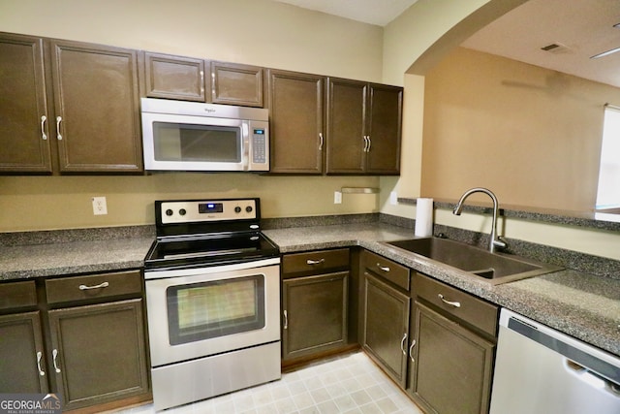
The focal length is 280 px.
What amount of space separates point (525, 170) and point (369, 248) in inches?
113

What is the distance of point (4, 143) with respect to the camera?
151 centimetres

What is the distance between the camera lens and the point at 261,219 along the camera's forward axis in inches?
89.9

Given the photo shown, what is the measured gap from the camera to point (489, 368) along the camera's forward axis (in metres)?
1.15

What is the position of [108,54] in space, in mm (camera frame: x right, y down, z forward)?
(-1140, -862, 1609)

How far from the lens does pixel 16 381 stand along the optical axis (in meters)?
1.42

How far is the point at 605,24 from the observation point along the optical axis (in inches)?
98.3

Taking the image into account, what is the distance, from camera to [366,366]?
2.06 metres

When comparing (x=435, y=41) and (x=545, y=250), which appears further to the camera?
(x=435, y=41)

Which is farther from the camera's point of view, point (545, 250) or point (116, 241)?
point (116, 241)

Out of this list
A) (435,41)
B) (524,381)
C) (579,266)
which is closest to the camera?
(524,381)

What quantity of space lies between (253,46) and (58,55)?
1200mm

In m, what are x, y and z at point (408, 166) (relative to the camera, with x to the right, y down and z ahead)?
(0.85, -0.35, 2.45)

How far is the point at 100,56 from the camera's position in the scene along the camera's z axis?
160 centimetres

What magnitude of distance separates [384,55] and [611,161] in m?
4.57

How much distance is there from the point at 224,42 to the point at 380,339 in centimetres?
237

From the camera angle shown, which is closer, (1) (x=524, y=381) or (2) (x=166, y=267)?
(1) (x=524, y=381)

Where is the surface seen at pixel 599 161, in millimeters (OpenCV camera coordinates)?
(4425, -697, 4344)

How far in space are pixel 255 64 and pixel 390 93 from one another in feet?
3.61

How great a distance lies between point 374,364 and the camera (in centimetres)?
208

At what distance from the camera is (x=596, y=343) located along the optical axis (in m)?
0.84

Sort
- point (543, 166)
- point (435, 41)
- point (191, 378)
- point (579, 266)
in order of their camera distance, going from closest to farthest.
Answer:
1. point (579, 266)
2. point (191, 378)
3. point (435, 41)
4. point (543, 166)

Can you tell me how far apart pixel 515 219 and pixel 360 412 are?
1415 mm
